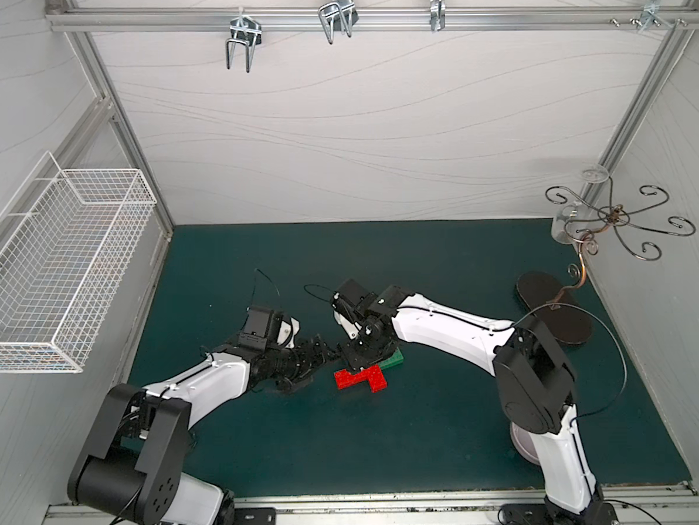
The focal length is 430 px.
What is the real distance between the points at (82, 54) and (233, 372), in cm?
72.4
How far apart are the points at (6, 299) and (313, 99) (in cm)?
68.1
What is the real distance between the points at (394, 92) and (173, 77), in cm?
48.3
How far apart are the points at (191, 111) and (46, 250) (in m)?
0.441
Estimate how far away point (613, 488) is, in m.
0.811
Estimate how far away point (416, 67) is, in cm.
91.5
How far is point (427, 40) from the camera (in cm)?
88.3
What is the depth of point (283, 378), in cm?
79.7
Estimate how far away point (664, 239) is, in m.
0.765
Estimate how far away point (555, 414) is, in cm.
54.0
